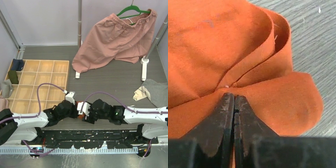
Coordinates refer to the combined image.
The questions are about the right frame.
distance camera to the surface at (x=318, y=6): 20.6 cm.
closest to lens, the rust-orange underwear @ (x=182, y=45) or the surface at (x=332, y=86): The rust-orange underwear @ (x=182, y=45).
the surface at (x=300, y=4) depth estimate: 19.6 cm.
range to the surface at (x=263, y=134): 9.0 cm.
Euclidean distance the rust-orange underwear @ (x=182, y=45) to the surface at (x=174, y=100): 3.2 cm.
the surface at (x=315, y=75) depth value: 21.0 cm.
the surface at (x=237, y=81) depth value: 16.1 cm.
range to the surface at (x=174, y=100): 14.1 cm.
